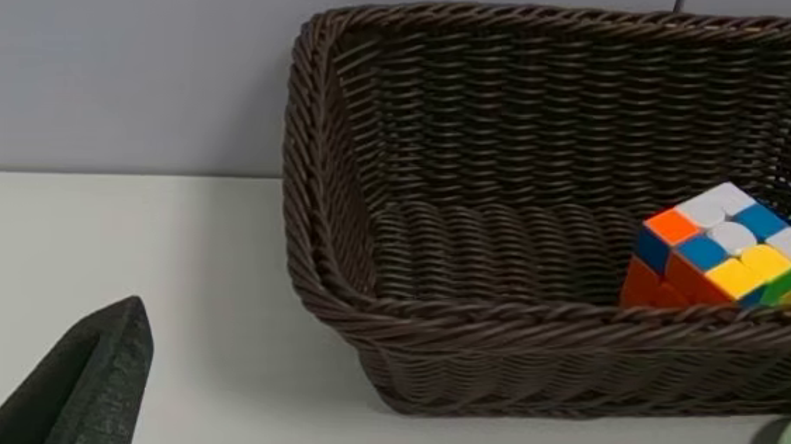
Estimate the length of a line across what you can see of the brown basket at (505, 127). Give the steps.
Real span ≈ 18.9 cm
Edge pixels: (678, 14), (678, 413)
Span in pixels = 413 - 14 = 399 px
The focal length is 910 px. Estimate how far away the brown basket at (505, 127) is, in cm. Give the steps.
Distance from the camera = focal length * real span / span in pixels = 910 * 18.9 / 399 = 43.1 cm
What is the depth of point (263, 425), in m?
0.394
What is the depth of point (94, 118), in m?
0.473
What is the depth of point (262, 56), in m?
0.448
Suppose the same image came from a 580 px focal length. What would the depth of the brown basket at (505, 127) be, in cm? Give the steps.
Distance from the camera = focal length * real span / span in pixels = 580 * 18.9 / 399 = 27.5 cm
